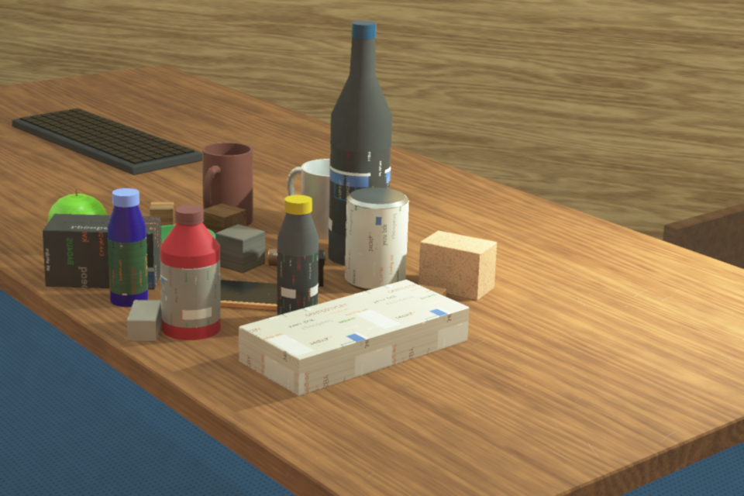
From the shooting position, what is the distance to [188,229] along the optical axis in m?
1.49

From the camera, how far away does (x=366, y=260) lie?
165.3 centimetres

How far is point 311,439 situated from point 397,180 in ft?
2.81

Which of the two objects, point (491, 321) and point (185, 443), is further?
point (185, 443)

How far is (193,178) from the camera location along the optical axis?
6.839ft

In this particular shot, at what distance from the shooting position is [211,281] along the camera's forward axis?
1506mm

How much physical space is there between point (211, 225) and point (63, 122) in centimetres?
61.6

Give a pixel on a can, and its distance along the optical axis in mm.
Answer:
[376, 237], 1642 mm

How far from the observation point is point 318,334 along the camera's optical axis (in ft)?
4.72

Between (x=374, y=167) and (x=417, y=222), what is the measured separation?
0.750ft

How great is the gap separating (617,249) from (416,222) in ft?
0.91

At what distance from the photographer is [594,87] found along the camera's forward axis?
4090 millimetres

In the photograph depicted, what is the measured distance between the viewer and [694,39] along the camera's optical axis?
3951 mm

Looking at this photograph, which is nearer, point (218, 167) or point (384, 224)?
point (384, 224)

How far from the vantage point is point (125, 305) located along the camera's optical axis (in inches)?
62.98

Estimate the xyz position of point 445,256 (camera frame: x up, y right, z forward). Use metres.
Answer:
(-0.010, 0.087, 1.653)

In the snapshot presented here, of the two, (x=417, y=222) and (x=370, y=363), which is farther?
(x=417, y=222)

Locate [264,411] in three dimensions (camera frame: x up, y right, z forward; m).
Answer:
(-0.159, -0.105, 1.359)
